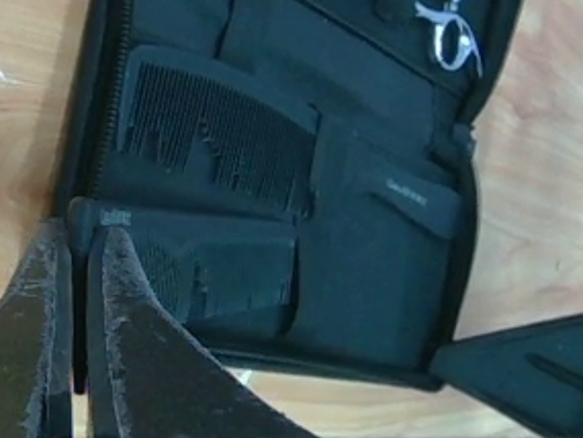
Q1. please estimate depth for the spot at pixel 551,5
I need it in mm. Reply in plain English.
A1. The camera sees the spot at pixel 551,5 at a depth of 482 mm.

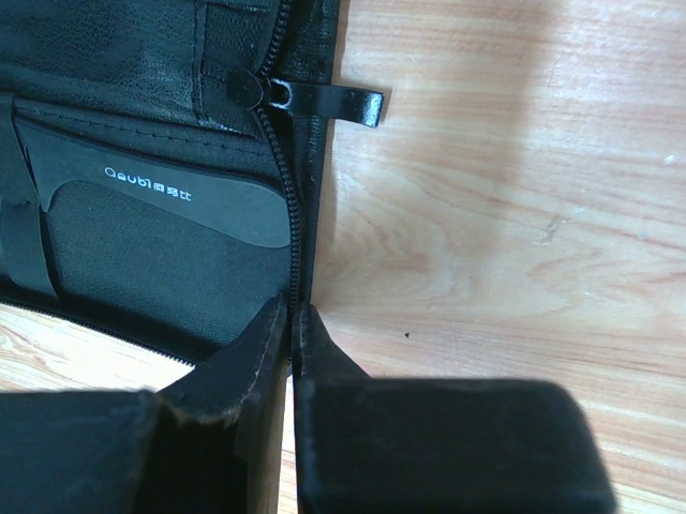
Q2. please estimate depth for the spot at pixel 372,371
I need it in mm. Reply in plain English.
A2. The camera sees the spot at pixel 372,371 at a depth of 160 mm.

